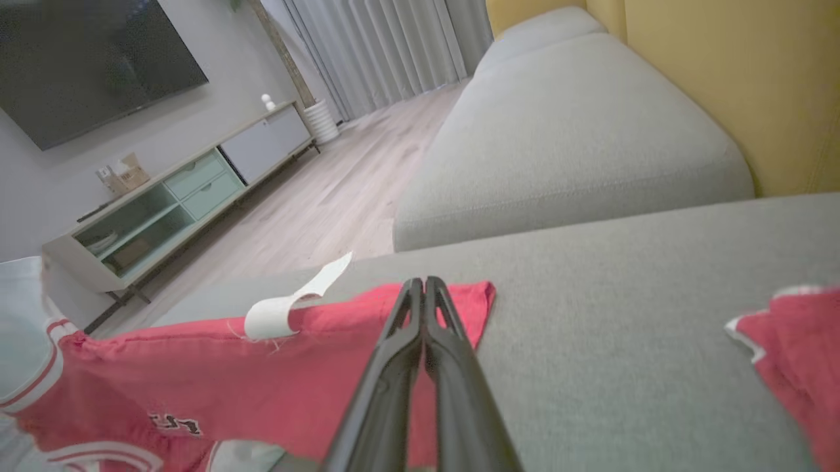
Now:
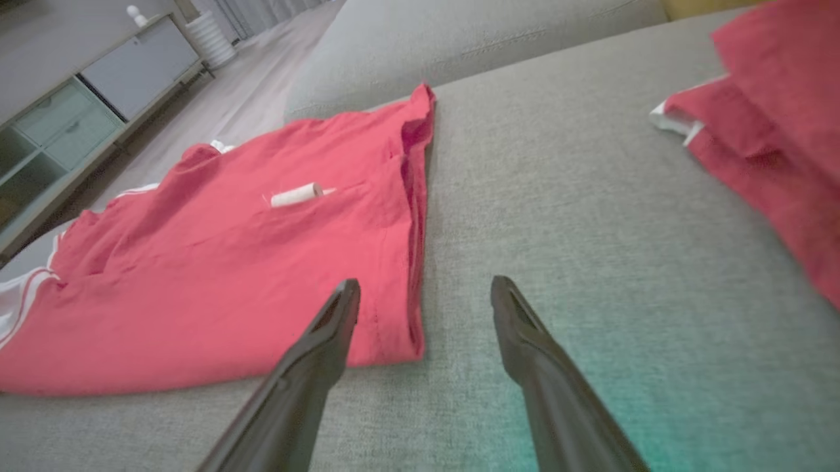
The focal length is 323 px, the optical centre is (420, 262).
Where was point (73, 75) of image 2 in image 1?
[215, 146]
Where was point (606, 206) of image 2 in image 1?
[686, 405]
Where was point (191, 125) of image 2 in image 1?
[297, 192]
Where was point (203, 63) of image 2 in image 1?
[313, 140]
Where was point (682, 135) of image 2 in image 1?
[751, 352]
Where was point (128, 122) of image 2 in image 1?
[248, 185]
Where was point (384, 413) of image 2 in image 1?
out of view
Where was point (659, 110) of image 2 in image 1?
[731, 326]
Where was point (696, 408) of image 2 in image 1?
out of view
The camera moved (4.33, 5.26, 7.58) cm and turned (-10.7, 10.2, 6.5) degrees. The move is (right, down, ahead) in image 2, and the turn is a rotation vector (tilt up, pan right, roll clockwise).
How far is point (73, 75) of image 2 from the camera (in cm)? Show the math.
In image 1: (215, 146)
Lens distortion: too large to triangulate
Depth ≈ 160.1 cm
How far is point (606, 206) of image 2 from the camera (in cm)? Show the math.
In image 1: (686, 405)
Lens distortion: too large to triangulate
Depth ≈ 13.5 cm
